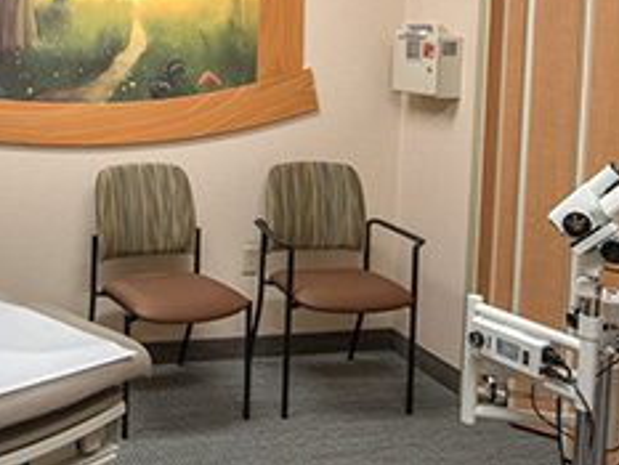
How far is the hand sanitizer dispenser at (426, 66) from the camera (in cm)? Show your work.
Edge pixels: (426, 22), (426, 98)
Real span ~ 28.7 cm
Span in the image = 98 - 22 = 76 px
Focal length ~ 1170 px
Distance from the camera = focal length * real span / span in the image = 1170 * 28.7 / 76 = 441.8 cm
